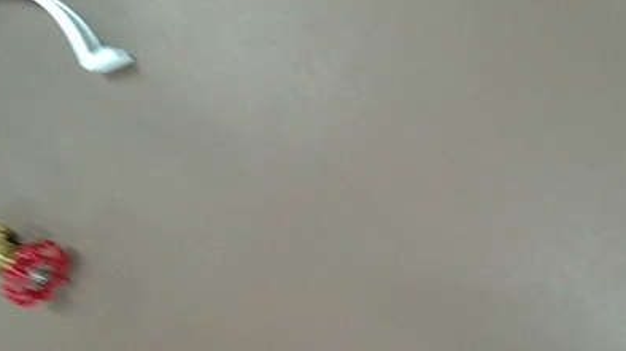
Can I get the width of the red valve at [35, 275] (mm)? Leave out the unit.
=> 39
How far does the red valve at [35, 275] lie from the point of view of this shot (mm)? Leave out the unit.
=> 438
